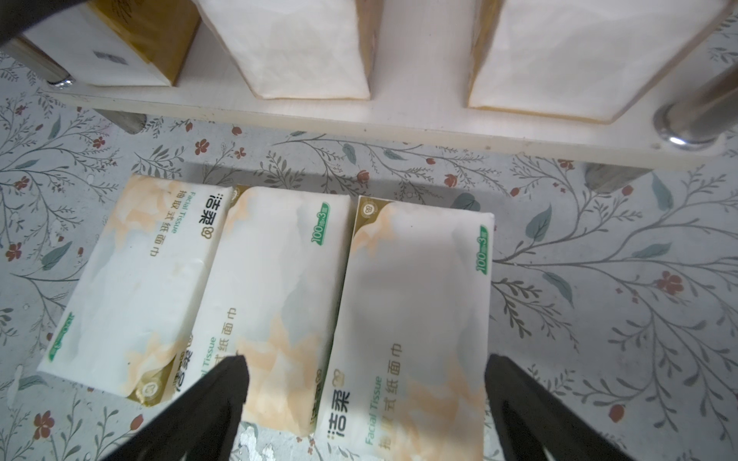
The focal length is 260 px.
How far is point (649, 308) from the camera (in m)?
0.183
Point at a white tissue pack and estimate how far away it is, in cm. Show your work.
Location: (403, 397)
Edge pixels: (337, 323), (487, 342)
Apparent span = √((487 - 337)² + (342 - 323)²) = 151 px
Physical span ≈ 8.3 cm
Distance from the camera = focal length · physical span / apparent span = 260 · 8.3 / 151 = 14.3 cm
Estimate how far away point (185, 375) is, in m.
0.153
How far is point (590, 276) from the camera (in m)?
0.193
